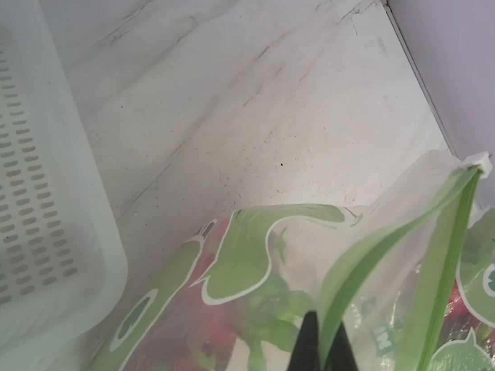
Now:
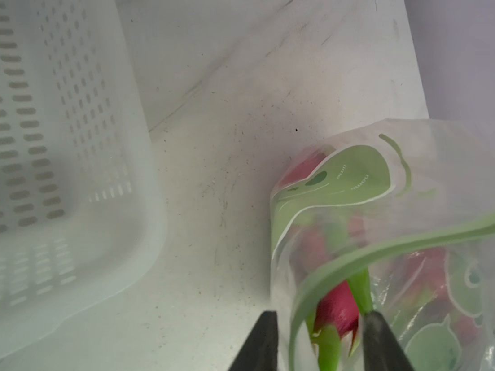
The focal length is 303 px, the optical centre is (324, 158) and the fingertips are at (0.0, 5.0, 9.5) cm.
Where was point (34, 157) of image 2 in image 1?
[51, 229]
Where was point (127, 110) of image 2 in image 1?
[86, 183]
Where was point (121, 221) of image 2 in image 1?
[99, 271]
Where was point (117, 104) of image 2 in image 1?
[77, 180]
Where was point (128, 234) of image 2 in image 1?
[100, 280]
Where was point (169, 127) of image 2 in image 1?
[159, 185]
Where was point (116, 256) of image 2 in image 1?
[89, 300]
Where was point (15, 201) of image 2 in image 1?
[39, 266]
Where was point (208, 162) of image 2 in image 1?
[196, 209]
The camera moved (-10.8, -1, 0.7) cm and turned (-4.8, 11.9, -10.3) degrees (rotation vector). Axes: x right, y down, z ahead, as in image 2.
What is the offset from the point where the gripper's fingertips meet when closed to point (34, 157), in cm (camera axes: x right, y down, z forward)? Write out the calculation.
Match in image 1: (51, 229)
Lens distortion: small
Without the rotation = (51, 229) rotated by (4.8, -11.9, 10.3) degrees = (-96, 149)
Parallax in x = -96 − 34 = -130 px
Pixels from centre = -96 − 324 = -420 px
Depth = (focal length × move right − pixels from centre × move ahead) / parallax = (303 × (-10.8) − (-420) × 0.7) / (-130) = (-3272.4 − (-294)) / (-130) = -2978.4 / (-130) = 22.9 cm
Right of the camera = (x − centre x) × depth / focal length = (34 − 324) × 22.9 / 303 = -21.9 cm
Down from the camera = (y − centre y) × depth / focal length = (157 − 158) × 22.9 / 303 = -0.1 cm
From the fingertips = (right, down, depth) − fingertips = (-21.9, -0.1, 22.9) − (0.0, 5.0, 9.5) = (-21.9, -5.1, 13.4) cm
Between the fingers? no
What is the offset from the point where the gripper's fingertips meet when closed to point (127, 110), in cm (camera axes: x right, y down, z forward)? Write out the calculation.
Match in image 1: (86, 183)
Lens distortion: small
Without the rotation = (86, 183) rotated by (4.8, -11.9, 10.3) degrees = (-37, 101)
Parallax in x = -37 − 127 = -164 px
Pixels from centre = -37 − 324 = -361 px
Depth = (focal length × move right − pixels from centre × move ahead) / parallax = (303 × (-10.8) − (-361) × 0.7) / (-164) = (-3272.4 − (-252.7)) / (-164) = -3019.7 / (-164) = 18.4 cm
Right of the camera ≈ -12.0 cm
Down from the camera ≈ -2.7 cm
From the fingertips = (right, down, depth) − fingertips = (-12.0, -2.7, 18.4) − (0.0, 5.0, 9.5) = (-12.0, -7.7, 8.9) cm
Between the fingers? no
